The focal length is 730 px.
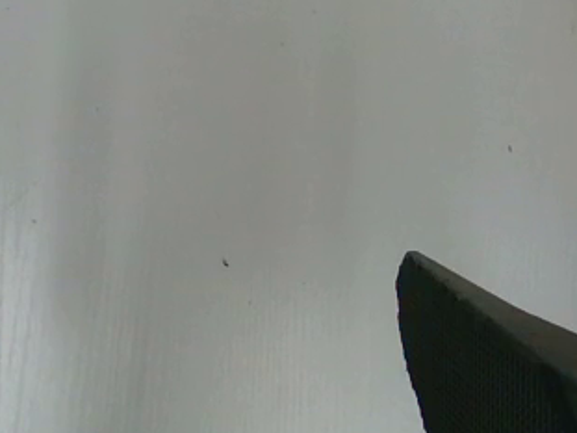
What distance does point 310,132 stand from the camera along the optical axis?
16.37 inches

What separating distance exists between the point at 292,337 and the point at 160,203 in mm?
103

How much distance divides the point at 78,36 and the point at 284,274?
17.2 centimetres

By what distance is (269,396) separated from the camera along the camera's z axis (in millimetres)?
404

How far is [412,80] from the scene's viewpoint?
0.43m

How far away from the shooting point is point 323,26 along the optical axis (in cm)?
42.1

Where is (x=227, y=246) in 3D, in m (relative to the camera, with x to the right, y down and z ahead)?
(-0.034, 0.016, 0.400)

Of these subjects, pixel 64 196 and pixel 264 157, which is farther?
pixel 264 157

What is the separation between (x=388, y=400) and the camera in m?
0.42

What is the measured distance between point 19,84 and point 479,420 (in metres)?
0.32

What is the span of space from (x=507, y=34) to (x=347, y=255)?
0.17m

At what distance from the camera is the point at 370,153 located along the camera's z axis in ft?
1.40

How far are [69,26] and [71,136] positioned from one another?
6.0 centimetres

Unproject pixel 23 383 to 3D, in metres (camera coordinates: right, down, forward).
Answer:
(-0.137, 0.087, 0.366)

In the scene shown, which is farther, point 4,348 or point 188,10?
point 188,10

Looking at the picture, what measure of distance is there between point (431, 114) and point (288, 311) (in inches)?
5.61

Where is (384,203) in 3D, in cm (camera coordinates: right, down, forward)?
(5.4, -0.8, 42.7)

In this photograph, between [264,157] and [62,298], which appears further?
[264,157]

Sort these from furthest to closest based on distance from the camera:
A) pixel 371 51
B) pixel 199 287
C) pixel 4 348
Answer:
pixel 371 51, pixel 199 287, pixel 4 348

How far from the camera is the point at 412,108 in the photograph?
0.43m

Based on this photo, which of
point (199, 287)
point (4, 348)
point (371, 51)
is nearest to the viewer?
point (4, 348)

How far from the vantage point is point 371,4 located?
43.0 cm

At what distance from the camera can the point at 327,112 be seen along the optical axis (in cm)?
41.9
